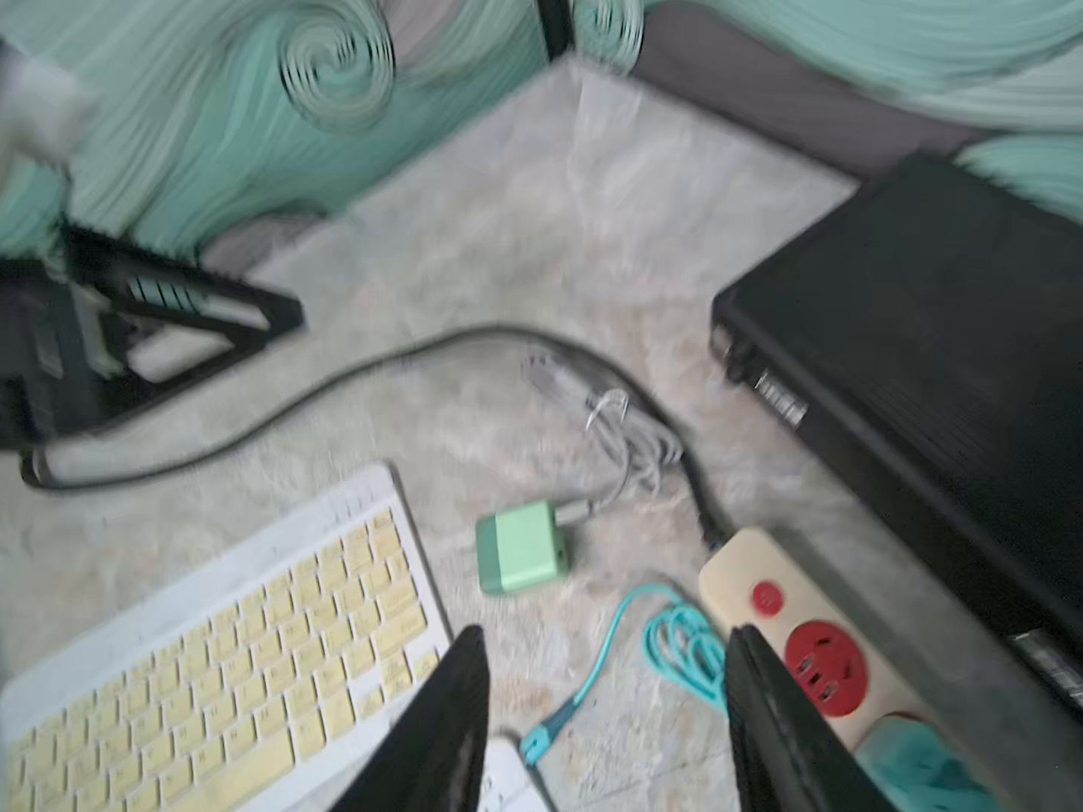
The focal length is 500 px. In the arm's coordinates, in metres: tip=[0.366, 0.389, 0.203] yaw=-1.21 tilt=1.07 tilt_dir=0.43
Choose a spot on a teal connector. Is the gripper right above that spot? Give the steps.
Teal connector: at (539, 739)
Going straight down, the gripper lands at: (645, 711)
Gap right in the image ≈ -0.054 m
Gap up in the image ≈ -0.012 m
Image right, in the arm's axes = (cos(yaw), sin(yaw)) = (cos(-1.21), sin(-1.21)) = (0.353, -0.936)
Image up, in the arm's axes = (-sin(yaw), cos(yaw)) = (0.936, 0.353)
Move = gap right · image right + gap up · image up = -0.054 · (0.353, -0.936) + (-0.012) · (0.936, 0.353) = (-0.030, 0.046) m
Target = tip + move = (0.366, 0.389) + (-0.030, 0.046) = (0.336, 0.435) m
Distance to move = √((-0.030)² + 0.046²) = 0.055 m
Lined up (within 0.02 m)? 0.055 ≥ 0.02, so no
